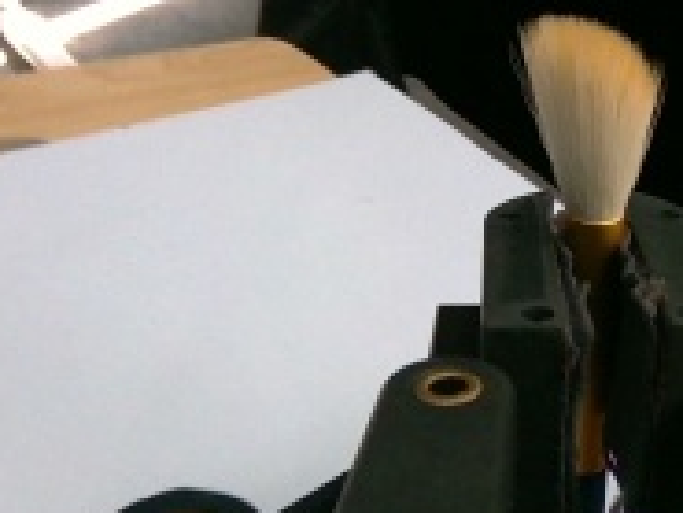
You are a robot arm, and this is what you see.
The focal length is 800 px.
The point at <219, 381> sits 356 millimetres from the camera.
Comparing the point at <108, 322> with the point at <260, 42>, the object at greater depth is the point at <260, 42>.
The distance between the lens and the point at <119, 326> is 370 millimetres.
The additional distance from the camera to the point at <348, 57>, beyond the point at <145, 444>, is 1223 millimetres.
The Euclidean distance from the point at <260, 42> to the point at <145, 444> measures 399 millimetres.
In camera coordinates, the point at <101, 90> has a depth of 544 millimetres.
